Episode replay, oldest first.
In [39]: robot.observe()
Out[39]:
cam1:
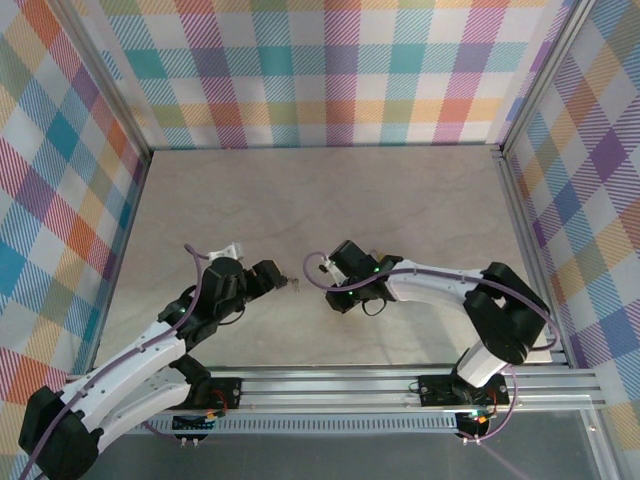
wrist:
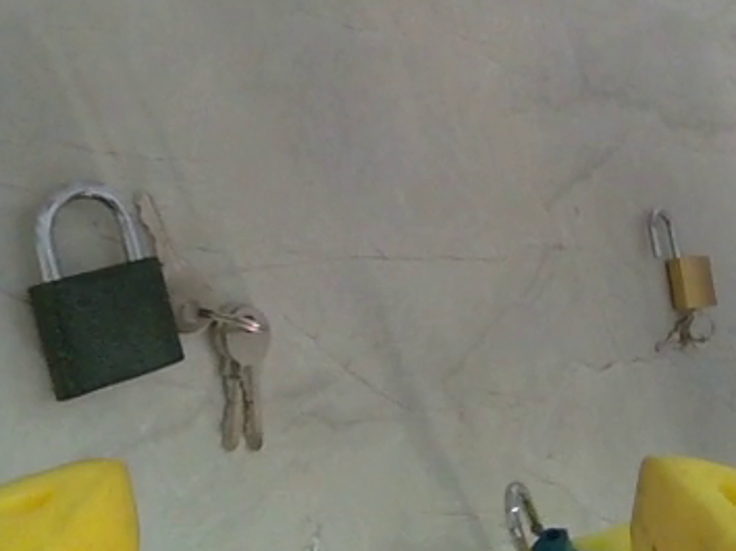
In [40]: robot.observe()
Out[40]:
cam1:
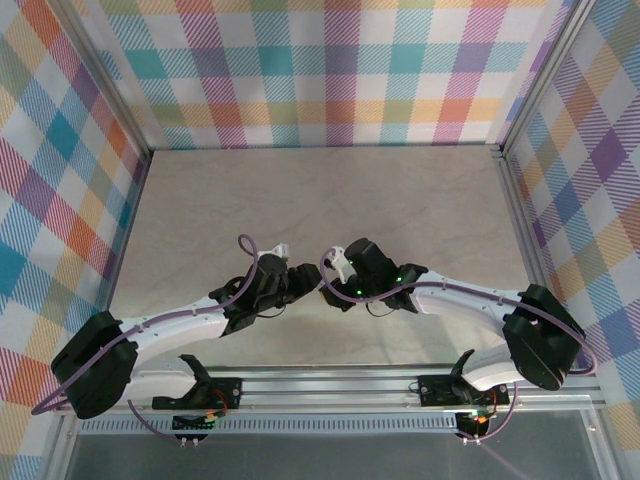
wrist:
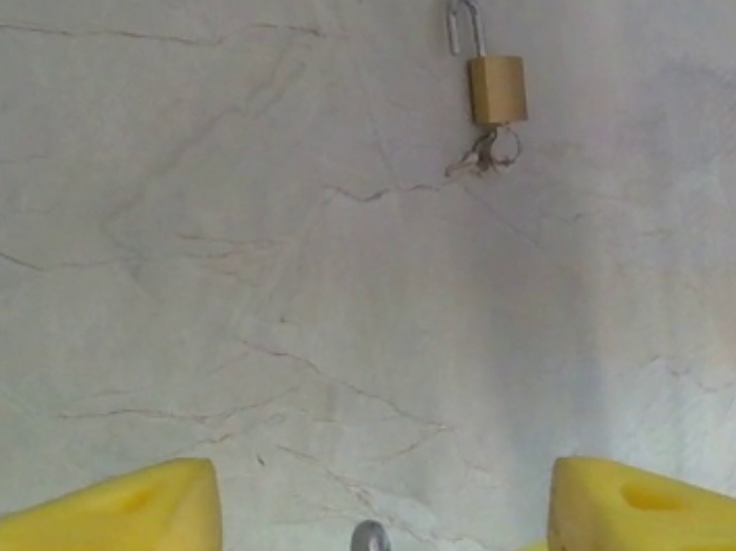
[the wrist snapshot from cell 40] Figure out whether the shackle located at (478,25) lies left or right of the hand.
right
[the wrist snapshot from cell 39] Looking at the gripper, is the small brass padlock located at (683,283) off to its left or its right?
right
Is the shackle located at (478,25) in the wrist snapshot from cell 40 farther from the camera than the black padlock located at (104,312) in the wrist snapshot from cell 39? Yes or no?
yes
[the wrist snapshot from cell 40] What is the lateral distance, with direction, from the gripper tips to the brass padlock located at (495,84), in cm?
4.3 cm right
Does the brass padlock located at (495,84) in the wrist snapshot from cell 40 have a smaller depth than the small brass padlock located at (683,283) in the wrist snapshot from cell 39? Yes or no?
yes
